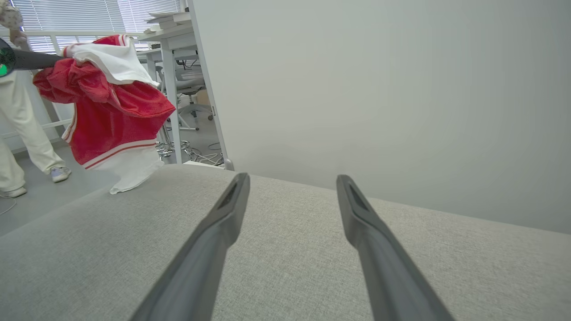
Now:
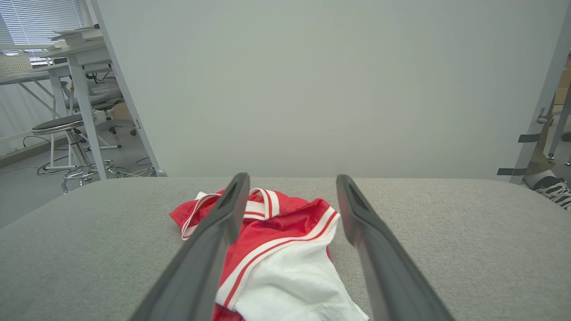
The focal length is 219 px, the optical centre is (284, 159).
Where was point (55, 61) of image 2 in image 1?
[153, 47]
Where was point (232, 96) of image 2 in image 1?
[315, 87]
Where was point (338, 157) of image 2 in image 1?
[446, 180]
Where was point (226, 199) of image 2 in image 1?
on the gripper
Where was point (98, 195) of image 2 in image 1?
[164, 182]
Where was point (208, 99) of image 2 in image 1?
[287, 89]
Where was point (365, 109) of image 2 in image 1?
[506, 120]
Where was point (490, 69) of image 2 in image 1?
out of view
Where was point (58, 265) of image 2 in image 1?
[103, 264]
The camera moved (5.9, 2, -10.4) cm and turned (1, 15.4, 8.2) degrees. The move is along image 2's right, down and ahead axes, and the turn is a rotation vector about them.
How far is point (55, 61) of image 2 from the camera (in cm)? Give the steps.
Match in image 1: (153, 47)
Lens distortion: too large to triangulate
Depth ~ 128.0 cm
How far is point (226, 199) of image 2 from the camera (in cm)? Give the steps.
Match in image 1: it moves with the camera, so can't triangulate
Depth ~ 9.2 cm
